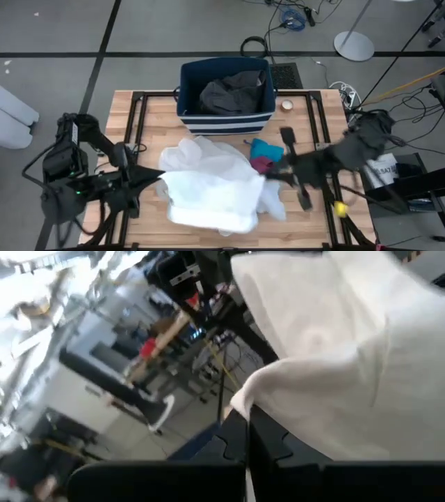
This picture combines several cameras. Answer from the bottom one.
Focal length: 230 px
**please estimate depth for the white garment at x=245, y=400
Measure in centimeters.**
Close to 10.8 centimeters.

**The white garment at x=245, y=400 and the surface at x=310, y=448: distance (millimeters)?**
Around 46 millimeters, point to point.

